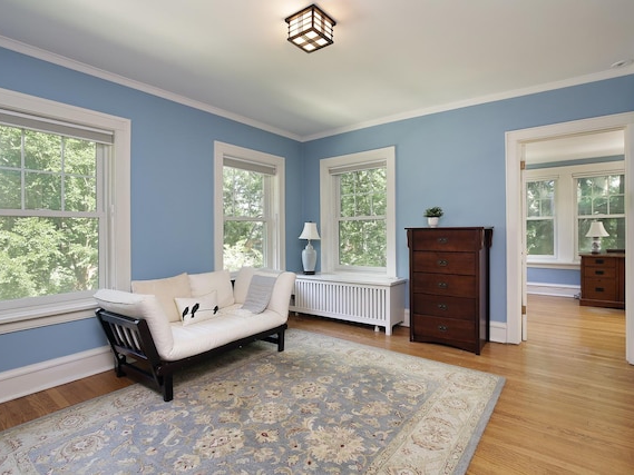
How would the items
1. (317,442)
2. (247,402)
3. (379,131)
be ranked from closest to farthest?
(317,442), (247,402), (379,131)

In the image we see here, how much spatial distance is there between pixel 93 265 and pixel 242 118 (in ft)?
7.44

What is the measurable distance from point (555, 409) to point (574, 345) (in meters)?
1.61

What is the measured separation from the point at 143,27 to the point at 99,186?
141 cm

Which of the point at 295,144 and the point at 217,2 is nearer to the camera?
the point at 217,2

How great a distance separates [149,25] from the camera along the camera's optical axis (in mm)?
2287

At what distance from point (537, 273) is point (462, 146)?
13.2 ft

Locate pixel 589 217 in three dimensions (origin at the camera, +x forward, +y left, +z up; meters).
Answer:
(5.93, -4.85, 0.36)

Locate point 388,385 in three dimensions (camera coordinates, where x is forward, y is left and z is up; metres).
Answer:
(2.53, -0.54, -1.11)

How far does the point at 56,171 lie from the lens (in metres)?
2.79

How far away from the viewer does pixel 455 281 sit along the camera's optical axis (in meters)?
3.29

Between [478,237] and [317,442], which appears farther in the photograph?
[478,237]

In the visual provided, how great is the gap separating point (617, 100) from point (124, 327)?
443 centimetres

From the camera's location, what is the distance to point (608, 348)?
10.6 feet

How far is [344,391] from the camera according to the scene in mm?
2451

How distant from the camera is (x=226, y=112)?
3.93 m

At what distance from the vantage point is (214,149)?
12.6ft

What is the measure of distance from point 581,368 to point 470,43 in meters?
2.76

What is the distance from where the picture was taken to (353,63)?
281 centimetres

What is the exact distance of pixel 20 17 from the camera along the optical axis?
2211 millimetres

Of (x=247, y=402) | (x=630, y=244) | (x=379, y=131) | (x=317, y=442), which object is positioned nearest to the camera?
(x=317, y=442)

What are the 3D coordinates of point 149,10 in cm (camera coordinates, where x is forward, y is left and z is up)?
(214, 104, 141)

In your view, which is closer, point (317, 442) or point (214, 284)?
point (317, 442)
